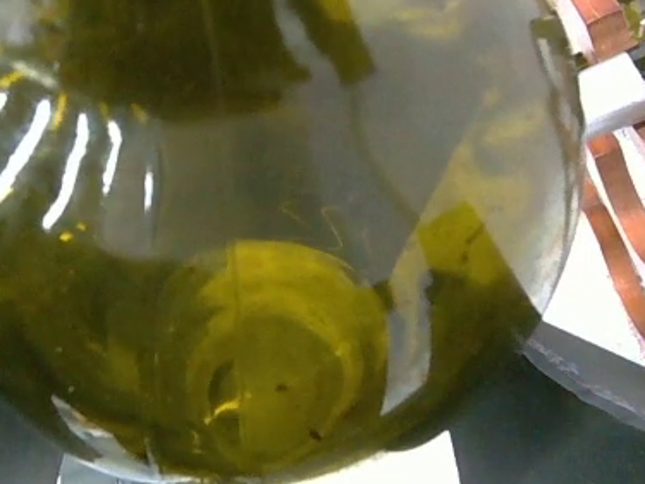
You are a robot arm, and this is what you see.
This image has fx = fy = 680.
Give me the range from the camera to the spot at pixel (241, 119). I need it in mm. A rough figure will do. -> 70 mm
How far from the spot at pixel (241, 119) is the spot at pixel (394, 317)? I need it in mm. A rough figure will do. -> 29 mm
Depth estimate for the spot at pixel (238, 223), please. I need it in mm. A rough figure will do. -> 73 mm
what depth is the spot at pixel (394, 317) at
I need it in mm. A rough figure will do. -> 80 mm
